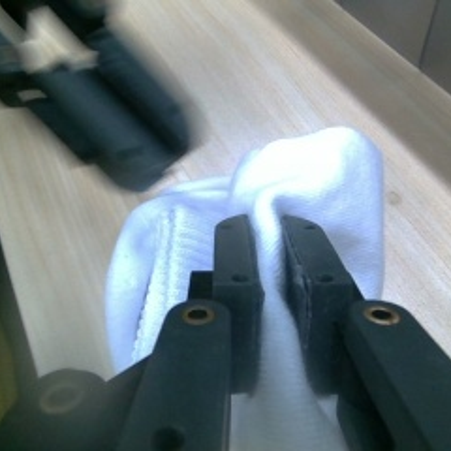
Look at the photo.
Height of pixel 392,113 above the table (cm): 0
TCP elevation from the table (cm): 4
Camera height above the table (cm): 15
